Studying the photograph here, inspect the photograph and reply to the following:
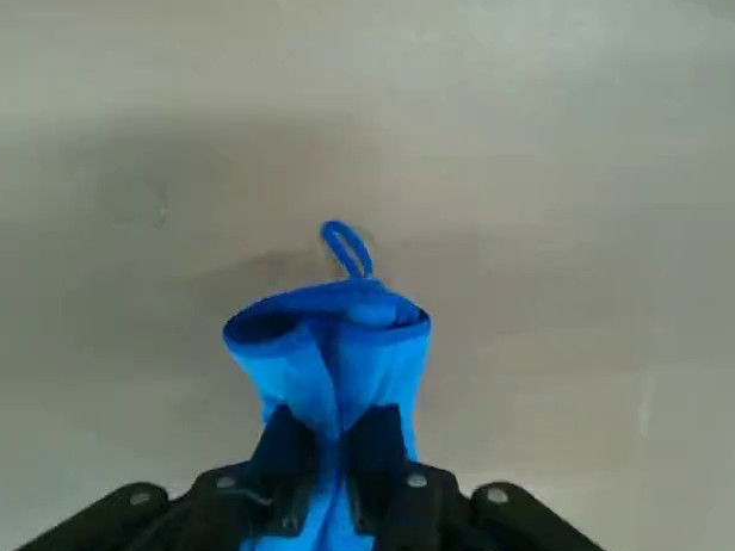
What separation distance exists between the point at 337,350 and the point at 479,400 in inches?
6.38

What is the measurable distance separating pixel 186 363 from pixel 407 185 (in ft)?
0.494

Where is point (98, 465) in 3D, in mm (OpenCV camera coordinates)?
(-160, 114, 270)

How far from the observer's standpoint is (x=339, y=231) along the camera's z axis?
0.742ft

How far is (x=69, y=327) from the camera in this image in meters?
0.237

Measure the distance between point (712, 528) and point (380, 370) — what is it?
345 mm

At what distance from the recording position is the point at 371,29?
0.196m

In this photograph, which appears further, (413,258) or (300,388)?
(413,258)

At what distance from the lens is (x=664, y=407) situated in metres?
0.282

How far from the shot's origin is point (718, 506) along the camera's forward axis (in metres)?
0.318

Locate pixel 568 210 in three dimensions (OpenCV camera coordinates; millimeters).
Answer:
(101, -32, 231)

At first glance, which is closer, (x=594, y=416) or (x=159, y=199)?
(x=159, y=199)

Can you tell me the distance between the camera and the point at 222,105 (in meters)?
0.203

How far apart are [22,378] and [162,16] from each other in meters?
0.200

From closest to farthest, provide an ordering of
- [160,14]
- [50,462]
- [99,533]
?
[99,533]
[160,14]
[50,462]

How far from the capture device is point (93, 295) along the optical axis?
0.757 ft

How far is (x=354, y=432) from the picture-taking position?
124mm

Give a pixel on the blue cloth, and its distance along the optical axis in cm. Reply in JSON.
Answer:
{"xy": [329, 348], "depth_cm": 13.7}
